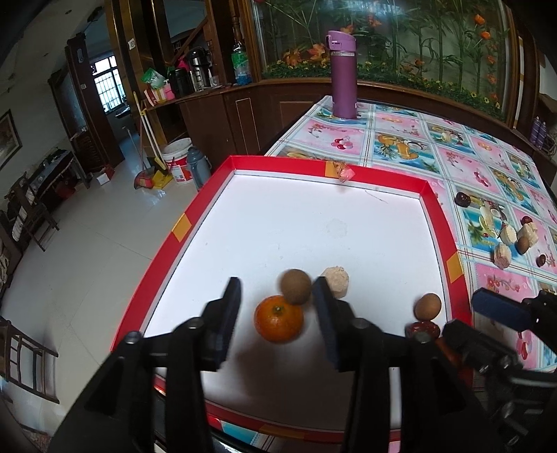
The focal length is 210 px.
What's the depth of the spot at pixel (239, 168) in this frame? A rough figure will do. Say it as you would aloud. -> Twenty-eight centimetres.
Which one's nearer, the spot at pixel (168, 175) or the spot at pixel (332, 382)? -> The spot at pixel (332, 382).
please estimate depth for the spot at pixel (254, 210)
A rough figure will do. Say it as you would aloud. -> Twenty-three centimetres.
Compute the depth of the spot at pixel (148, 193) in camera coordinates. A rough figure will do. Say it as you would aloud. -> One hundred seventy-seven centimetres.
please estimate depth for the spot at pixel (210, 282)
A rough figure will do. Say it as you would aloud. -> Seventeen centimetres.
